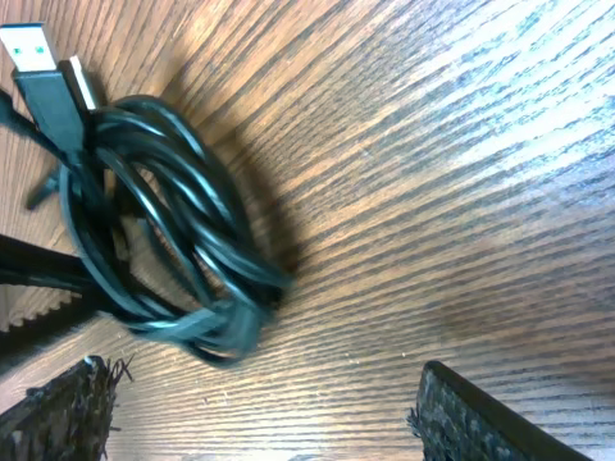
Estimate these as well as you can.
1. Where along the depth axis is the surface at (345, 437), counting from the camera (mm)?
148 millimeters.
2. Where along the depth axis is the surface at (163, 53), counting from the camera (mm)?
156 millimeters.
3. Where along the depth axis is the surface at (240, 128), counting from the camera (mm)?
141 millimeters.
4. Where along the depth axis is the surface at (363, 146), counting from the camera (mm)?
115 millimeters.
